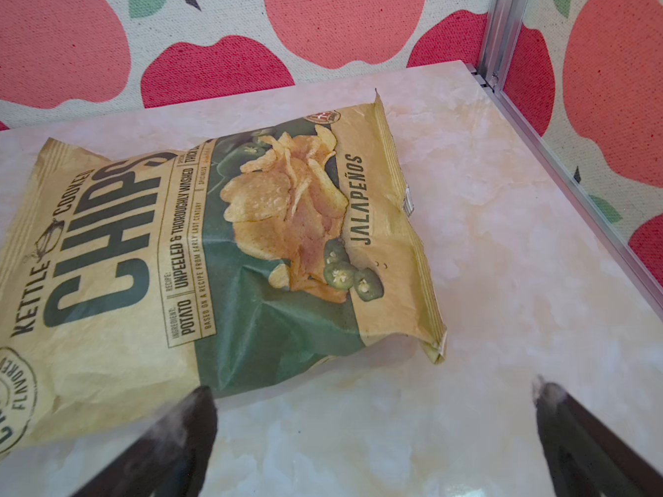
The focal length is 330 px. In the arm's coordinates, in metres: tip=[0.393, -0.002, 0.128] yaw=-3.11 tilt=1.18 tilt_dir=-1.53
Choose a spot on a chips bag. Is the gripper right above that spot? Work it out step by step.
Chips bag: pixel (205, 248)
Spot straight below the gripper: (376, 465)
Gap right in the picture ≈ -0.092 m
Gap up in the picture ≈ 0.080 m
Picture right, in the arm's axes = (cos(yaw), sin(yaw)) = (cos(-3.11), sin(-3.11)) = (-1.000, -0.032)
Picture up, in the arm's axes = (-sin(yaw), cos(yaw)) = (0.032, -1.000)
Move = gap right × picture right + gap up × picture up = -0.092 × (-1.000, -0.032) + 0.080 × (0.032, -1.000) = (0.095, -0.077) m
Goal = tip + move = (0.393, -0.002) + (0.095, -0.077) = (0.488, -0.079) m
Distance to move = √(0.095² + (-0.077)²) = 0.122 m
Lined up (within 0.02 m)? 0.122 ≥ 0.02, so no
